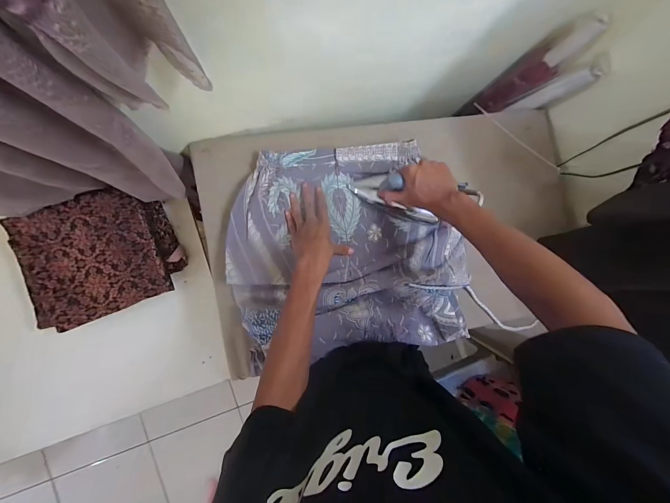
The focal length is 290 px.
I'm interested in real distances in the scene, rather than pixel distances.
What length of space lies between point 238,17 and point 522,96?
26.85 inches

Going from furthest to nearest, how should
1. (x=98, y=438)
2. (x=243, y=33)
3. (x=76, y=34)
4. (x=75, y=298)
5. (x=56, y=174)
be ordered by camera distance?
(x=98, y=438) > (x=75, y=298) > (x=56, y=174) > (x=243, y=33) > (x=76, y=34)

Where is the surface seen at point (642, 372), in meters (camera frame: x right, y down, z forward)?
(0.245, 0.096, 0.228)

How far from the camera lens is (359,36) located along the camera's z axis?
424 mm

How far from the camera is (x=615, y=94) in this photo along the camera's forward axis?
22.00 inches

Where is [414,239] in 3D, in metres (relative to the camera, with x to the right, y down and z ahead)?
(0.172, -0.026, 0.620)

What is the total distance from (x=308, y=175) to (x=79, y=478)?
195.7cm

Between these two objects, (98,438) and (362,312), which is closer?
(362,312)

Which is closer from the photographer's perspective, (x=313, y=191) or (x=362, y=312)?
(x=362, y=312)

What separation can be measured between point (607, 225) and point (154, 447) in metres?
1.968

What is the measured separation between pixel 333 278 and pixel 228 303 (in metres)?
0.215

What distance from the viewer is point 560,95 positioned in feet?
2.112

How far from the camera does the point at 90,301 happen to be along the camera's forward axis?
2.035 ft

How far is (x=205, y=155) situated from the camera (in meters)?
0.576

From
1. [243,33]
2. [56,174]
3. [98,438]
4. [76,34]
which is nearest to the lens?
[76,34]

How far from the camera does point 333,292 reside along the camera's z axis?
54.5 cm

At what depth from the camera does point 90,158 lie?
44.8cm

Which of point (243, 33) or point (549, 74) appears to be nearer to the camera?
point (243, 33)

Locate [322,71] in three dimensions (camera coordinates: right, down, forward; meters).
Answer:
(-0.020, -0.291, 0.465)

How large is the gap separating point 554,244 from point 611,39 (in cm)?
41.1

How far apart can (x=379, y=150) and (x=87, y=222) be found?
63.7 centimetres

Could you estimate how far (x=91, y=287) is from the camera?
2.035 feet

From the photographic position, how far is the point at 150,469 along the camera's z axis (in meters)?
1.475
